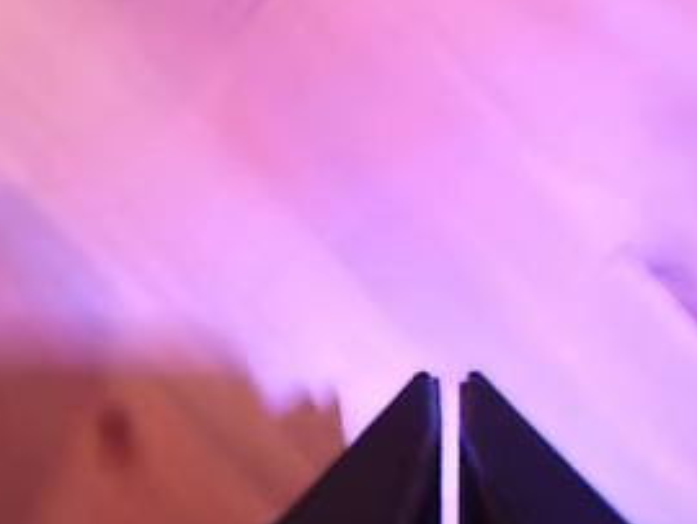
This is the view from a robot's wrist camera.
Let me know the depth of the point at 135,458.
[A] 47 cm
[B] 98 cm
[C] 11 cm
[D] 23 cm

D

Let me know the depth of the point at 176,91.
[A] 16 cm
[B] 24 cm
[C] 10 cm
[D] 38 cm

B

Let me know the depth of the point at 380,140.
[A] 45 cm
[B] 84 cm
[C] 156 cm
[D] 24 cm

D

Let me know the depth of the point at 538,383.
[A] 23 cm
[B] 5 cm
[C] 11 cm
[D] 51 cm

A

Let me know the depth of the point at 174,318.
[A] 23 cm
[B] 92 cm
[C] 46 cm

A

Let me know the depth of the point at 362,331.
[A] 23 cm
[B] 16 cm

A

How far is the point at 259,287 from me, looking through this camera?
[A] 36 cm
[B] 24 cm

B

